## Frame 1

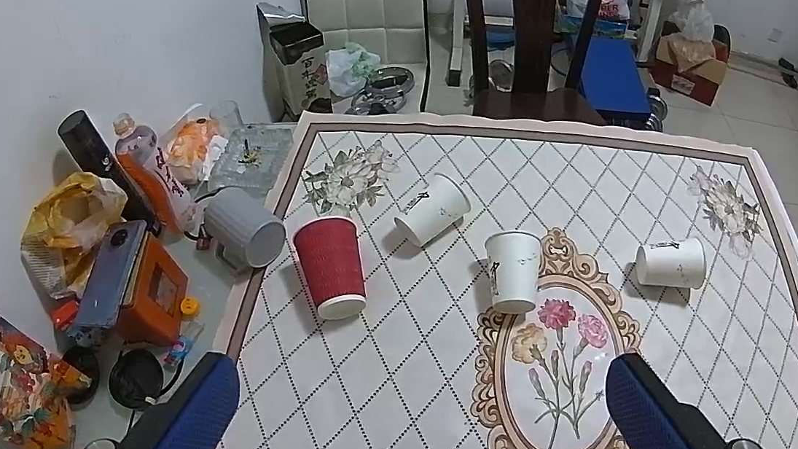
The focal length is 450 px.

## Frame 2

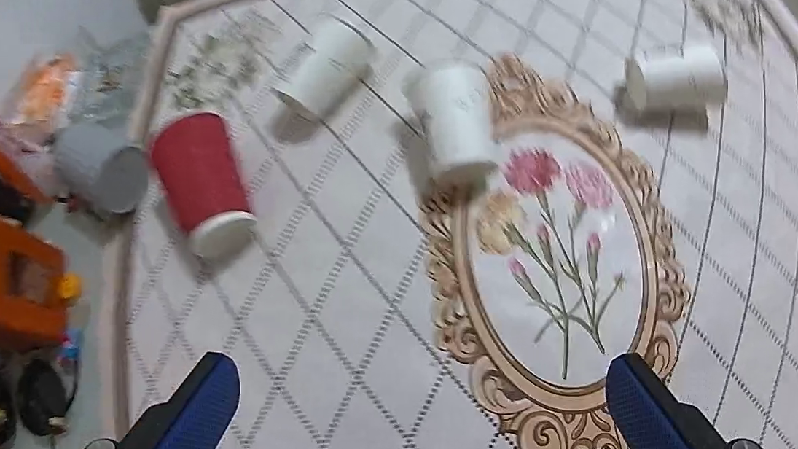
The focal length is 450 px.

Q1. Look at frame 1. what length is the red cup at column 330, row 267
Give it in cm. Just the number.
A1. 12.6

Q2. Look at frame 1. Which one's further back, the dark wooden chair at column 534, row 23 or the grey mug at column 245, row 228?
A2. dark wooden chair

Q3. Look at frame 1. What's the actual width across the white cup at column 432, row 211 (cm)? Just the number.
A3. 6.1

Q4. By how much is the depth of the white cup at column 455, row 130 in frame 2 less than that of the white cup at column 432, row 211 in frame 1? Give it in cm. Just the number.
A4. 24.8

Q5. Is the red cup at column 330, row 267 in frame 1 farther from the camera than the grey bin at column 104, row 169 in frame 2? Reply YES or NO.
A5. YES

